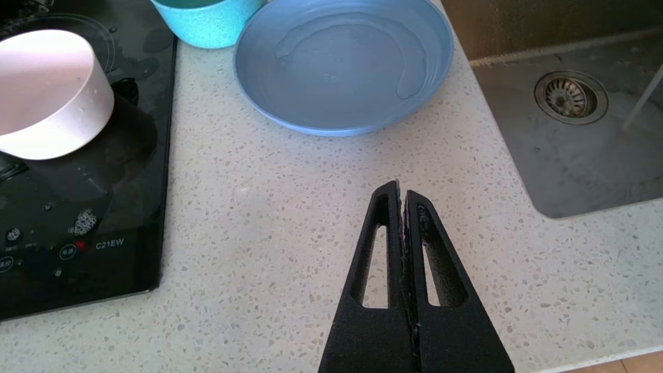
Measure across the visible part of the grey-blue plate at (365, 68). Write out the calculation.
Physical span ≈ 20.2 cm
Edge pixels: (235, 68), (449, 68)
Span in the image = 449 − 235 = 214 px
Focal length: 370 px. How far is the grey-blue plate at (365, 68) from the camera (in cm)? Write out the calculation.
Depth = focal length × physical span ÷ span in the image = 370 × 20.2 ÷ 214 = 34.9 cm
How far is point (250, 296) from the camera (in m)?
0.27
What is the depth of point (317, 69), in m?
0.38
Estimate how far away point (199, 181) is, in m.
0.32
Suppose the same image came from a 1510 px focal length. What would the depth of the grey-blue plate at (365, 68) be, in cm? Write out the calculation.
Depth = focal length × physical span ÷ span in the image = 1510 × 20.2 ÷ 214 = 142.5 cm
